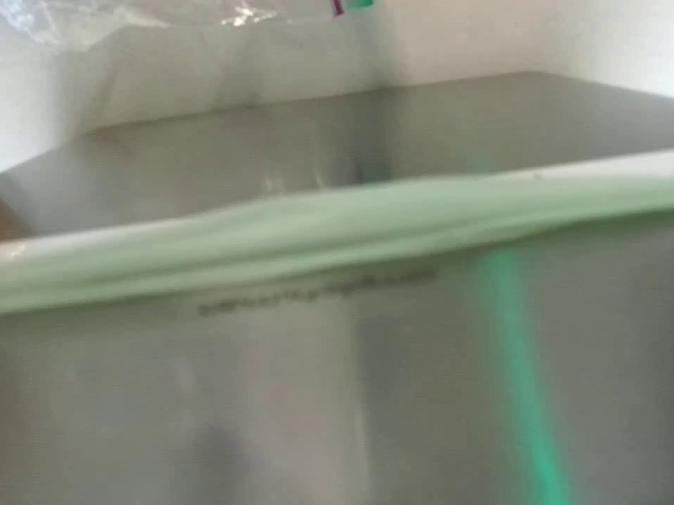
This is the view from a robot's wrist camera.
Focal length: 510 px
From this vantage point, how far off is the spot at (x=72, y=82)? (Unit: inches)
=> Around 8.4 in.
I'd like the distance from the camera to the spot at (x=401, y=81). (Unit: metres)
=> Around 0.218 m.
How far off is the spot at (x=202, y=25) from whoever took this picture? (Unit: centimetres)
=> Around 18.9 cm.
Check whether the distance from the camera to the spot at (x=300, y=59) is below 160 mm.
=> No.
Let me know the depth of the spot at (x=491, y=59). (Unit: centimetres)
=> Around 21.5 cm.
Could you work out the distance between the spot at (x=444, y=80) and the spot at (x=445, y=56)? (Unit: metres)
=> Around 0.010 m.
